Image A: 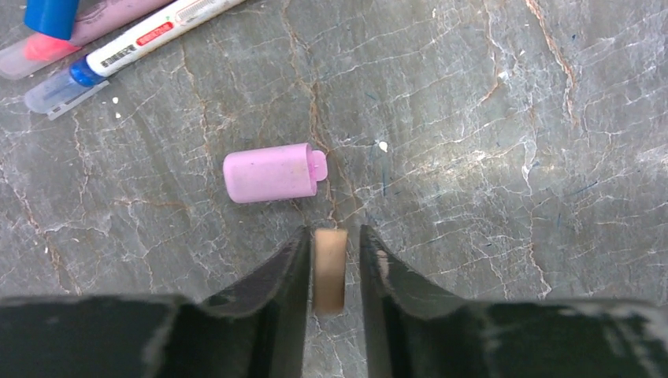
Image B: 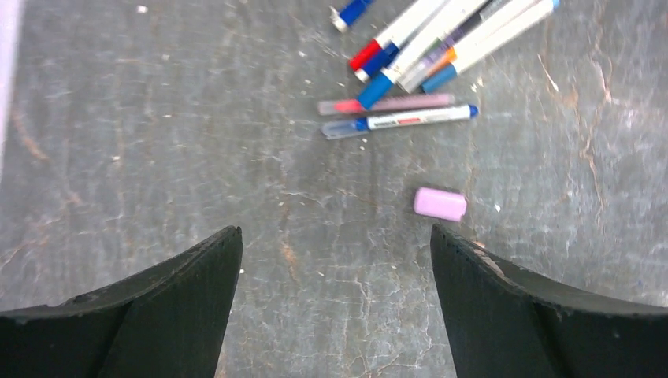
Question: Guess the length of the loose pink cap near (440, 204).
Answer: 4.3 cm.

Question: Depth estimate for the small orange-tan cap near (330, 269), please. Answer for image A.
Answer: 12.0 cm.

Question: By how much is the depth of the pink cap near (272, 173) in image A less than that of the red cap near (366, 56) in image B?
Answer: 15.0 cm.

